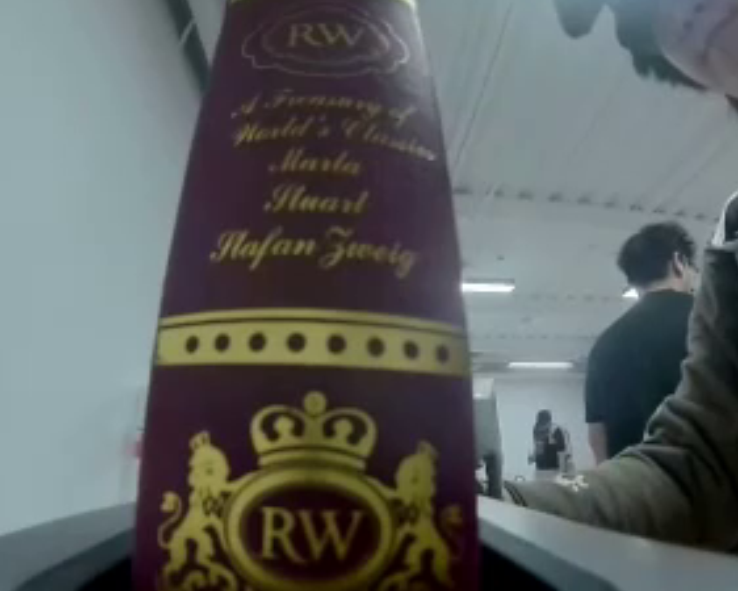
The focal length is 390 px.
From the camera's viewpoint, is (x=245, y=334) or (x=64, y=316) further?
(x=64, y=316)

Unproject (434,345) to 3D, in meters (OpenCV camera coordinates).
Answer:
(0.013, 0.010, 0.078)

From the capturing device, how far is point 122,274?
1.111m

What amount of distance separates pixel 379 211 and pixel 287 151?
0.023 meters

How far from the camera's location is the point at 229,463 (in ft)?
0.205

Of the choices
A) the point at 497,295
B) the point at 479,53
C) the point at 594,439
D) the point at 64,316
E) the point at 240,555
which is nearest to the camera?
the point at 240,555

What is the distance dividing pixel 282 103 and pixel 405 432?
0.243 feet

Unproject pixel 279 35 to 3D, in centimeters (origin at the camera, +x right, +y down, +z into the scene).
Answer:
(-2.1, -6.7, 8.9)

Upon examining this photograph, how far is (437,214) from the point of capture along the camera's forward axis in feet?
0.291

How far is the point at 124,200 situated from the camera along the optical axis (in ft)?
3.613

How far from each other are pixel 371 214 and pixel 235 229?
0.027 meters

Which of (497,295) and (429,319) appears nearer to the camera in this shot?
(429,319)

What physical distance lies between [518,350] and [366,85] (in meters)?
4.619

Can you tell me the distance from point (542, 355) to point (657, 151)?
8.798 ft

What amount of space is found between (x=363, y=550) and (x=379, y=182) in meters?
0.070

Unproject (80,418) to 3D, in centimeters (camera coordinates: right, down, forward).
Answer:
(-78.9, 34.6, 89.0)

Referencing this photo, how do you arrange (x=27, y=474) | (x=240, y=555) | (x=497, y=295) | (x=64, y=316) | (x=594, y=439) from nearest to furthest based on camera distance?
(x=240, y=555) < (x=27, y=474) < (x=64, y=316) < (x=594, y=439) < (x=497, y=295)

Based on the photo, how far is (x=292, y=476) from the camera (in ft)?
0.205

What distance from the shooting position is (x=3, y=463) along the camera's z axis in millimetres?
602

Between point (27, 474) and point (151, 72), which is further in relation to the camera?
point (151, 72)

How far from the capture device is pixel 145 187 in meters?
1.229

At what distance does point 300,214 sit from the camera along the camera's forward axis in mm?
76

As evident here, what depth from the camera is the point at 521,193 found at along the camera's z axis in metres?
2.692
